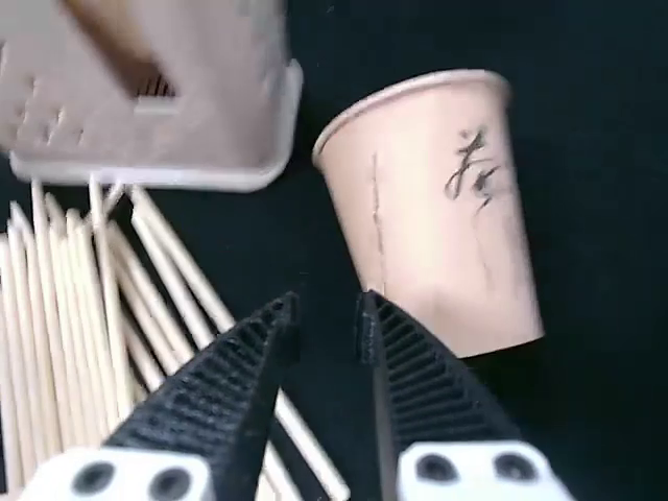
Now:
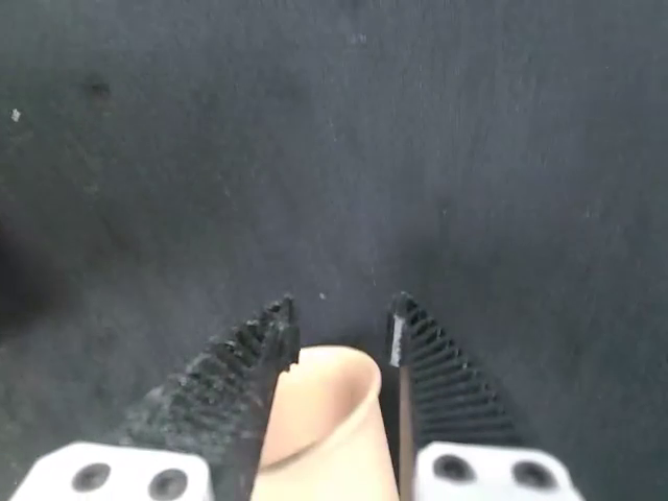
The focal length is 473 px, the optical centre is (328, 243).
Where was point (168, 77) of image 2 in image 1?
out of view
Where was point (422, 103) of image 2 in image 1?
out of view
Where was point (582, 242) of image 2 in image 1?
out of view
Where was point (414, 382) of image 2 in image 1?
on the gripper
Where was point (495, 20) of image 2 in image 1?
out of view
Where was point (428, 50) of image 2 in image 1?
out of view
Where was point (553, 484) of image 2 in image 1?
on the gripper
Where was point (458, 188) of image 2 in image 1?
out of view
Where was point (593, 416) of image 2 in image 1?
out of view
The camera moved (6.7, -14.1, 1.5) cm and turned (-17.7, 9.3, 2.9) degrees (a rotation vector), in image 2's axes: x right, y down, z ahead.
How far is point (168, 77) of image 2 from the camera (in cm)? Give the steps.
In image 1: out of view, so can't triangulate
Depth ~ 17.5 cm
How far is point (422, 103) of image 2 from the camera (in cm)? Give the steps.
In image 1: out of view, so can't triangulate
Depth ~ 17.8 cm
